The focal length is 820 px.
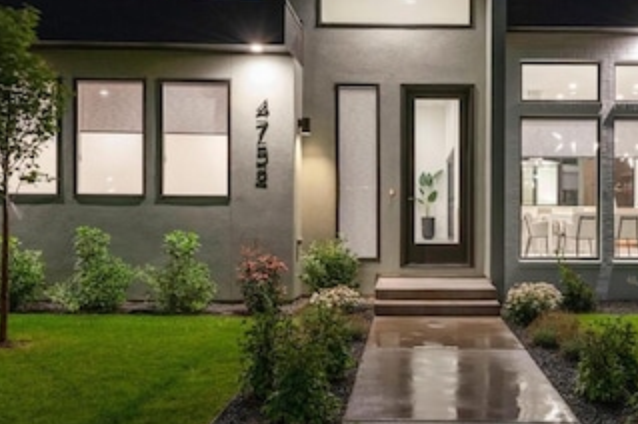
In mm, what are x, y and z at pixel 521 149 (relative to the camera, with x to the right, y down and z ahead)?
(2901, -911, 11529)

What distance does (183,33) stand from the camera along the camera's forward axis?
11222 mm

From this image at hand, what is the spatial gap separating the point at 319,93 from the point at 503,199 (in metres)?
3.13

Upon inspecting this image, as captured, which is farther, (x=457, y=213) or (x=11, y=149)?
(x=457, y=213)

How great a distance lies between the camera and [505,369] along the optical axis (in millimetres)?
6761

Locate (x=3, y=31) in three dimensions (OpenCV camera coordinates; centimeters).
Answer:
(-276, -159, 785)

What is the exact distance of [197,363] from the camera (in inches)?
291

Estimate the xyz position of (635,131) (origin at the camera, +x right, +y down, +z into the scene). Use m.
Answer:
(4.59, -1.19, 11.48)

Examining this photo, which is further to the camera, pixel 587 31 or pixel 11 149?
pixel 587 31

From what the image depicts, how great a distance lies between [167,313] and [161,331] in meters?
1.49

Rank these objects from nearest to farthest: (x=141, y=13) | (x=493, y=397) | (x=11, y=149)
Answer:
(x=493, y=397), (x=11, y=149), (x=141, y=13)

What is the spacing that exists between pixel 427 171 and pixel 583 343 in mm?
5921

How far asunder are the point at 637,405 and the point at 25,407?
4.12 meters

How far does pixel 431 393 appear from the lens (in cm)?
596

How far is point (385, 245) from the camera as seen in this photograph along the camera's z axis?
12.0m

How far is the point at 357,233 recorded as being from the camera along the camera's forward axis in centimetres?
1207

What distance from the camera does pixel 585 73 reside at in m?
11.6

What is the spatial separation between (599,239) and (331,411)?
740cm

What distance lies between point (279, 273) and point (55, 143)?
144 inches

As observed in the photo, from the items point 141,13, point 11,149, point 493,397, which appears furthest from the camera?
point 141,13

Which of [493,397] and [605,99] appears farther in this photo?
[605,99]

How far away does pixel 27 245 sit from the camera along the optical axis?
11.8 metres

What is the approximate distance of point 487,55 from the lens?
38.6 feet
